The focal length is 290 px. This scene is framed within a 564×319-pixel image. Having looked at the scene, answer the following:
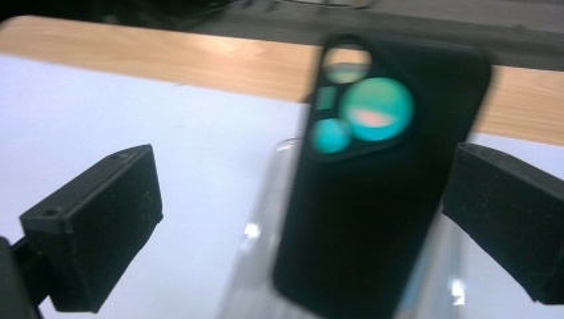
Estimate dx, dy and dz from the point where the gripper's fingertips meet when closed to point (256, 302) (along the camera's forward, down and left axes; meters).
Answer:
(0.086, 0.092, 0.026)

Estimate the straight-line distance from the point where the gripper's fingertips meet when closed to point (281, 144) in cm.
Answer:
14.6

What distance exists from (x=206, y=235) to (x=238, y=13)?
1.541 meters

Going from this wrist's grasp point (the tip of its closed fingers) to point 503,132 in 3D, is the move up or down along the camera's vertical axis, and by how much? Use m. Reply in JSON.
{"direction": "up", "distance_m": 0.030}

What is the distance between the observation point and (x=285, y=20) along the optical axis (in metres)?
1.429

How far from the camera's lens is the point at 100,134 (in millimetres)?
298

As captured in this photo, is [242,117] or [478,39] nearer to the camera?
[242,117]

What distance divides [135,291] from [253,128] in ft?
0.536

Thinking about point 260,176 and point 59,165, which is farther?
point 59,165

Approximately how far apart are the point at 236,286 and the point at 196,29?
156.4 centimetres

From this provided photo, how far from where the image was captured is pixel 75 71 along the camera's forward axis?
1.172ft

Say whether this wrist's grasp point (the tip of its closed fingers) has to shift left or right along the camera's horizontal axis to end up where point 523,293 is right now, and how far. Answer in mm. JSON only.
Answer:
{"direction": "right", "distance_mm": 140}

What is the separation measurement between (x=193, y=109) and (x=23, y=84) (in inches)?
9.65

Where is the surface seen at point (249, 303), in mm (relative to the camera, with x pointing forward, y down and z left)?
(198, 100, 22)

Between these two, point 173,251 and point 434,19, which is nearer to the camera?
point 173,251

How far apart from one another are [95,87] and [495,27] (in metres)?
1.542

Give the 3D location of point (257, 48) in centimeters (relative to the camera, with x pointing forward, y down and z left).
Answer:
(35.9, -13.8, 3.0)

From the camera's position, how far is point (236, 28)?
146.2 centimetres

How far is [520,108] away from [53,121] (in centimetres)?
47.6

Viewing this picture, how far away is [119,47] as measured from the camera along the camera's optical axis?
402 mm

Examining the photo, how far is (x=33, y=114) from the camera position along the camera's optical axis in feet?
1.079

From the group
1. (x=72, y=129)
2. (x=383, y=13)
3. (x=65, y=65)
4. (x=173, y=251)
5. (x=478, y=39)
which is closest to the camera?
(x=173, y=251)

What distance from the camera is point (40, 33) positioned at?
447mm

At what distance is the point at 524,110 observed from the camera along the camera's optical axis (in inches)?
10.31

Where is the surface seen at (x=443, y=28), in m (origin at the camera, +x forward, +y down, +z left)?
(1.283, -0.585, -0.724)

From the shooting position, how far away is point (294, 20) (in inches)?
55.82

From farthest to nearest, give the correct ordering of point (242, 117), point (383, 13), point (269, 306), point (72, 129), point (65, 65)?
point (383, 13), point (65, 65), point (72, 129), point (242, 117), point (269, 306)
